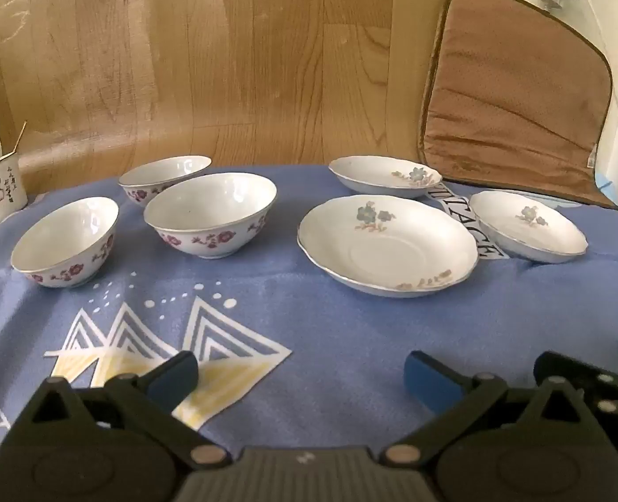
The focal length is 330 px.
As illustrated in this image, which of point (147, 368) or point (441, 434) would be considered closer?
point (441, 434)

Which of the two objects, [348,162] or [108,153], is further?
[108,153]

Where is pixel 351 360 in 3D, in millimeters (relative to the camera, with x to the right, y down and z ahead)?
(21, 52, 151)

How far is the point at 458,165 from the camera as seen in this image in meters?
0.41

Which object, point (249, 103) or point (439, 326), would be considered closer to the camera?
point (439, 326)

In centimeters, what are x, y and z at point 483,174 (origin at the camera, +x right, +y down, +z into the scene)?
(23.2, -10.6, 38.9)

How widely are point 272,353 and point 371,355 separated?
4.8 centimetres

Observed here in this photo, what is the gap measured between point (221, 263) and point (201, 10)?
14.16 inches

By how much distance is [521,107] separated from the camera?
1.278ft

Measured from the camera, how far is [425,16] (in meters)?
0.34

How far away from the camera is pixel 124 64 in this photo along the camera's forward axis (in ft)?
1.19

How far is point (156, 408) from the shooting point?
7.0 centimetres

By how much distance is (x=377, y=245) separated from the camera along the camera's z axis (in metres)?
0.23

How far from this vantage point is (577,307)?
0.583 ft

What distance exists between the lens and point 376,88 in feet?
1.34

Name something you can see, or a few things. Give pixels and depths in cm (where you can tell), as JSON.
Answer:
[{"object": "big plate", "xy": [388, 245], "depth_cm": 22.9}, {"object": "desk", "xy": [341, 329], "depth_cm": 16.8}, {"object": "back plate", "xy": [383, 177], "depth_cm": 36.5}, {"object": "back bowl", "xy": [165, 177]}]

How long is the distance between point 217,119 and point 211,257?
0.29 metres

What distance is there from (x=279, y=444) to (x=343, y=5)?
0.46 metres
